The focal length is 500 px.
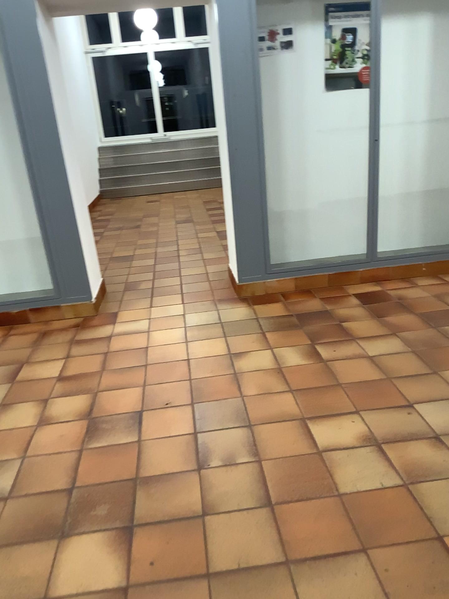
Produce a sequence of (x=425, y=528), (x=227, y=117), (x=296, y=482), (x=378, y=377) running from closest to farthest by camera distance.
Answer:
(x=425, y=528) < (x=296, y=482) < (x=378, y=377) < (x=227, y=117)

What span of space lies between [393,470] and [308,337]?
1.23 m

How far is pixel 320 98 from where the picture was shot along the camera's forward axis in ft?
12.6

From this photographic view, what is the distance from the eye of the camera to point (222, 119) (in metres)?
3.42

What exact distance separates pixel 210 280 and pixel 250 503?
8.55 feet

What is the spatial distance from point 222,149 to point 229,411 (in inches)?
77.4

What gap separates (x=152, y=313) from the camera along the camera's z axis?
145 inches

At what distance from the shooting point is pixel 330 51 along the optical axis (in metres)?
3.75

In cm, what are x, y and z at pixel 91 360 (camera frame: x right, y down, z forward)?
(-81, 41, 303)

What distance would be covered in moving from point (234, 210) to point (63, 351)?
157cm

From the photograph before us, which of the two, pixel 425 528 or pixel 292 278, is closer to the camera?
pixel 425 528

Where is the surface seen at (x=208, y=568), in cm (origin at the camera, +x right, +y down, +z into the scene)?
(-5, 87, 156)

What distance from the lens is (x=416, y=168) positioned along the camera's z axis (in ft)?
13.4

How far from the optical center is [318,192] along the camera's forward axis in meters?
4.09

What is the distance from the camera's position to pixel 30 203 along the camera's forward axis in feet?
12.4

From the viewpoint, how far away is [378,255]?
4.23 meters

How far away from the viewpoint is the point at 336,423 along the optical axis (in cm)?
222

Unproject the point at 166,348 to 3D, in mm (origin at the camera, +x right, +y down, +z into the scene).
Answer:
(-359, 348, 3098)

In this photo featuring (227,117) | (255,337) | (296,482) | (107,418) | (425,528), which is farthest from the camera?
(227,117)

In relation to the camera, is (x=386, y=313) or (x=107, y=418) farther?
(x=386, y=313)

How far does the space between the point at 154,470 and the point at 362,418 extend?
946 millimetres

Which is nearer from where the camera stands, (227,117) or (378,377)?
(378,377)

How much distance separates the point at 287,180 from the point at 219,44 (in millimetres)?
1172
